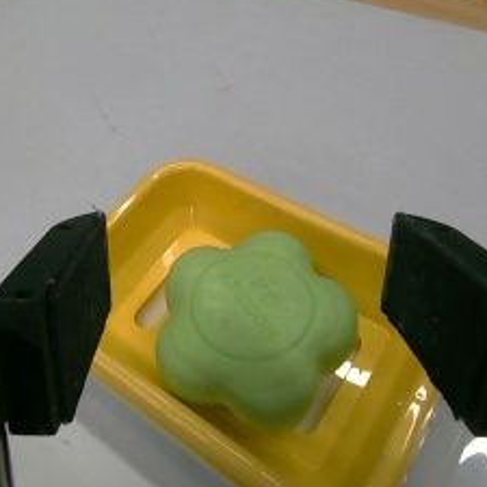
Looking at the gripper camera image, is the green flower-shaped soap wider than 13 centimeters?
nope
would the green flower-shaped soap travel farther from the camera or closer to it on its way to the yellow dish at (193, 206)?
farther
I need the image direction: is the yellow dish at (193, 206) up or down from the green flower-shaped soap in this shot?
up
